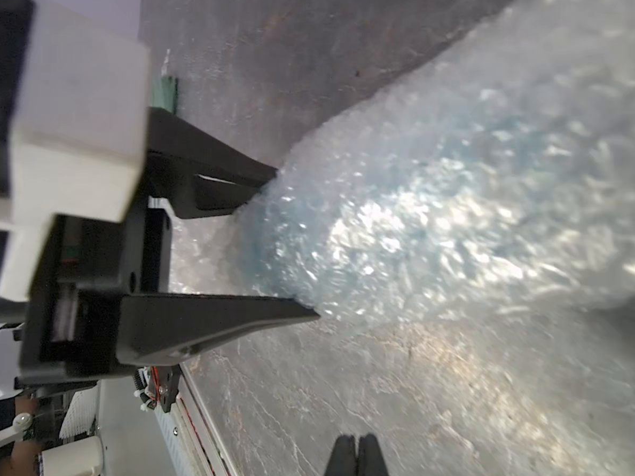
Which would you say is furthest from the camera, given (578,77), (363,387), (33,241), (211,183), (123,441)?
(123,441)

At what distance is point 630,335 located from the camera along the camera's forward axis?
105 mm

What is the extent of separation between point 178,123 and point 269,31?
0.533ft

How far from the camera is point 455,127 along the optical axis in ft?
0.257

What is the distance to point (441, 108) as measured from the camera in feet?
0.273

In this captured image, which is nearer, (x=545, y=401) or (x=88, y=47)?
(x=88, y=47)

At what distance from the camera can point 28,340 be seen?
118mm

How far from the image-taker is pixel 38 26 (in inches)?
2.81

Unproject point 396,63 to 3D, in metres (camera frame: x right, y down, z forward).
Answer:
(0.040, -0.081, 0.181)

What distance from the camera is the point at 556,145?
6.1 centimetres

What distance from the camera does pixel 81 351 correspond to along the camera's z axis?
0.128 meters

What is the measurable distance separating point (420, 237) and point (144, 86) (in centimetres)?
6.8

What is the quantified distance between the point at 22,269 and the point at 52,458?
871 millimetres

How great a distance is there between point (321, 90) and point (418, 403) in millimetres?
176

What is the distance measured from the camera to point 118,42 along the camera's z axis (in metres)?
0.078

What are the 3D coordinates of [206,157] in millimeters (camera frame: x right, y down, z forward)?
(-43, -29, 150)

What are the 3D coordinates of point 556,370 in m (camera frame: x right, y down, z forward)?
(0.087, 0.045, 0.121)

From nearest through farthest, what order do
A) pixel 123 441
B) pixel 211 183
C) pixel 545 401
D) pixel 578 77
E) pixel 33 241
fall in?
pixel 578 77, pixel 33 241, pixel 545 401, pixel 211 183, pixel 123 441

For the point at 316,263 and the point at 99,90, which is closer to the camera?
the point at 99,90

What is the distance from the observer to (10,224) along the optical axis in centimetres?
8.6

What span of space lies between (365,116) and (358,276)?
0.047 metres

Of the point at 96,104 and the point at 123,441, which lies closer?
the point at 96,104
